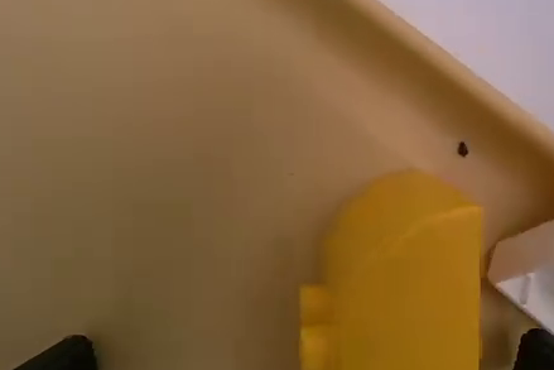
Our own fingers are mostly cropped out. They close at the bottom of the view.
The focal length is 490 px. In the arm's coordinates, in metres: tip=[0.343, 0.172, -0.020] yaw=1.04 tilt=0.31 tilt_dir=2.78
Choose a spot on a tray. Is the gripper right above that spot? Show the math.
Tray: at (144, 95)
Spot straight below the gripper: (307, 360)
Offset right in the image ≈ -0.030 m
Offset up in the image ≈ 0.051 m
Image right, in the arm's axes = (cos(yaw), sin(yaw)) = (cos(1.04), sin(1.04)) = (0.506, 0.862)
Image up, in the arm's axes = (-sin(yaw), cos(yaw)) = (-0.862, 0.506)
Move = offset right × image right + offset up × image up = -0.030 × (0.506, 0.862) + 0.051 × (-0.862, 0.506) = (-0.059, 0.000) m
Goal = tip + move = (0.343, 0.172) + (-0.059, 0.000) = (0.284, 0.172) m
Length of the move = √((-0.059)² + 0.000²) = 0.059 m
Lined up (within 0.02 m)? 0.059 ≥ 0.02, so no
